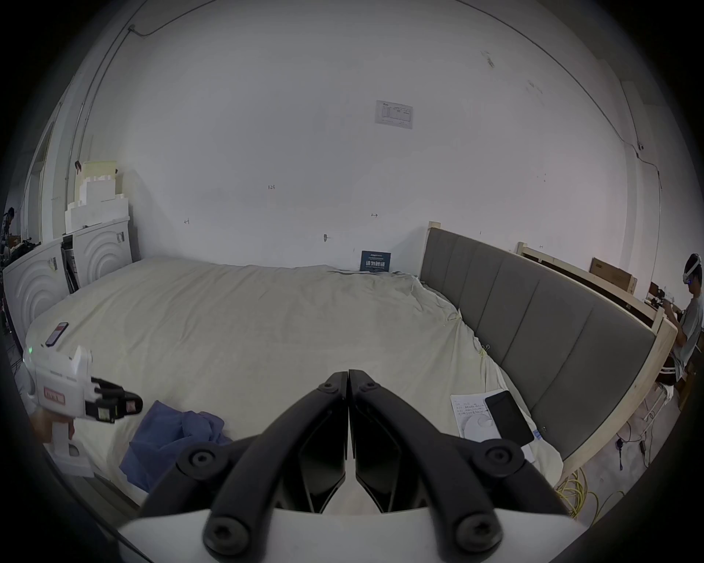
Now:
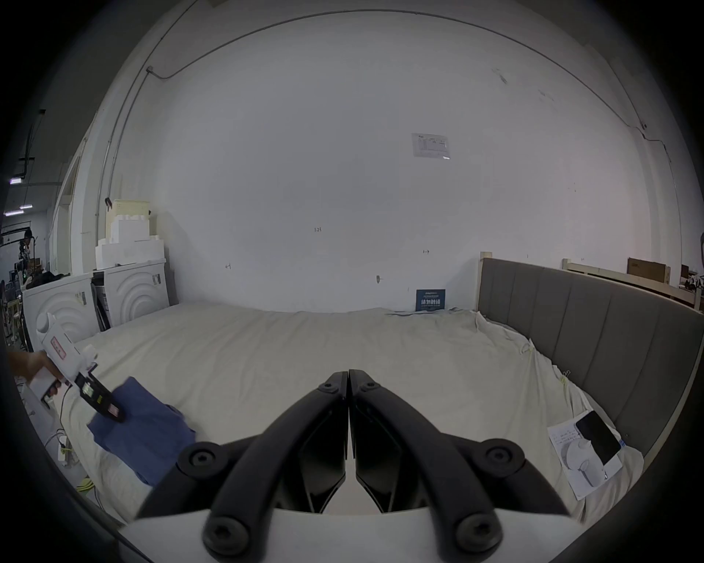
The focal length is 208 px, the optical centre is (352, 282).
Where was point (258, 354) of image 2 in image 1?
[203, 302]
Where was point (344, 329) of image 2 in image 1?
[285, 283]
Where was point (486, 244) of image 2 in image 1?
[436, 215]
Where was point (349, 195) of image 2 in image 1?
[304, 155]
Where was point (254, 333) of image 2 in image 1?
[203, 284]
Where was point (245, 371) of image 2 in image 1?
[189, 316]
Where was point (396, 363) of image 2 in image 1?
[321, 315]
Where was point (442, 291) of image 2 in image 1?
[388, 255]
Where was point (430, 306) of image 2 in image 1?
[374, 268]
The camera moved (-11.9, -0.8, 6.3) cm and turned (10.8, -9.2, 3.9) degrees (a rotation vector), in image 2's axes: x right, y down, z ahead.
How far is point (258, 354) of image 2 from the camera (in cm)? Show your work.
Same point in image 1: (203, 302)
Lens distortion: too large to triangulate
Depth by eye ~ 65.2 cm
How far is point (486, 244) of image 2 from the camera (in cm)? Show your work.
Same point in image 1: (436, 215)
Lens distortion: too large to triangulate
Depth by eye ~ 107.7 cm
